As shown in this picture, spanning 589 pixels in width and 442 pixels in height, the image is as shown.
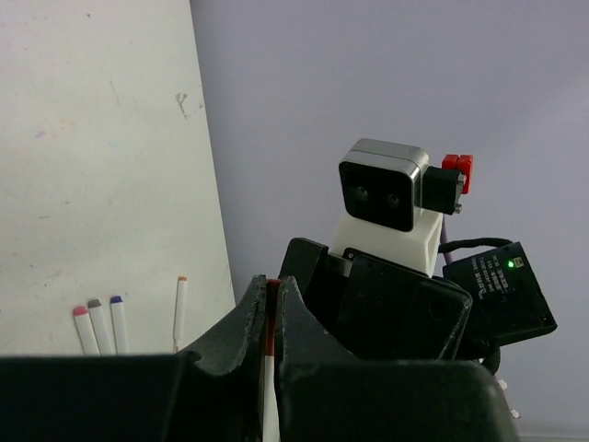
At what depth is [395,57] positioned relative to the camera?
2.192 feet

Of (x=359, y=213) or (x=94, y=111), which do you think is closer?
(x=359, y=213)

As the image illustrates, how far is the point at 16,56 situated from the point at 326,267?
367mm

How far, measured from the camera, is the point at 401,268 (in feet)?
0.621

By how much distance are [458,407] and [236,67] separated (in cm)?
79.3

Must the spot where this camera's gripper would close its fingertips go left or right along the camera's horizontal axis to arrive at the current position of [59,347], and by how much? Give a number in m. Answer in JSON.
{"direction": "left", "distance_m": 0.232}

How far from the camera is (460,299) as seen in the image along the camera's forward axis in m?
0.161

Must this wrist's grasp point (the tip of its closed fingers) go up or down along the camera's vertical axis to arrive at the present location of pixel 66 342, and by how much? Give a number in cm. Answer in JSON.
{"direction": "down", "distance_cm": 9.6}

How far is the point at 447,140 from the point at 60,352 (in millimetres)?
666

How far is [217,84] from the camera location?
748 millimetres

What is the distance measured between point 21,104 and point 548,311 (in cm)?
46.5

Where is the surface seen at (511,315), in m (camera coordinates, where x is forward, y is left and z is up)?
(0.220, -0.130, -0.056)

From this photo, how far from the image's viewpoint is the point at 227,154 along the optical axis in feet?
2.511

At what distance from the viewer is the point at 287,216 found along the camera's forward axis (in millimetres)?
759

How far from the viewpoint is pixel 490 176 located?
66.2 centimetres

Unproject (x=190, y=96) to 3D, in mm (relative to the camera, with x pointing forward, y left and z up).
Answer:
(658, 203, 235)

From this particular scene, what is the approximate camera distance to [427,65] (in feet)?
2.160

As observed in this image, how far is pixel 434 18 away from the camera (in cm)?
64.4

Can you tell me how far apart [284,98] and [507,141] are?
428mm

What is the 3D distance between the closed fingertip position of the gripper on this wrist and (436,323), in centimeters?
7.5

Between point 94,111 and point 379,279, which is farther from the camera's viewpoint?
point 94,111

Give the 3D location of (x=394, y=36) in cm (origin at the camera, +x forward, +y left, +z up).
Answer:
(66.3, -17.5, 34.9)

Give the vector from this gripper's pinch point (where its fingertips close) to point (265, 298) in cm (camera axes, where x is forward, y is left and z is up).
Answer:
(-3.1, 0.3, 0.0)

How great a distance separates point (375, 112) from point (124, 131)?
0.445 metres

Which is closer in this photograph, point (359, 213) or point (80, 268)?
point (359, 213)

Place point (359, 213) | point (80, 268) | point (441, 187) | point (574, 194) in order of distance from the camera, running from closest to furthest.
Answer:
1. point (441, 187)
2. point (359, 213)
3. point (80, 268)
4. point (574, 194)

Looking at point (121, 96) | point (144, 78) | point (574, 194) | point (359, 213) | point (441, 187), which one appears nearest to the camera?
point (441, 187)
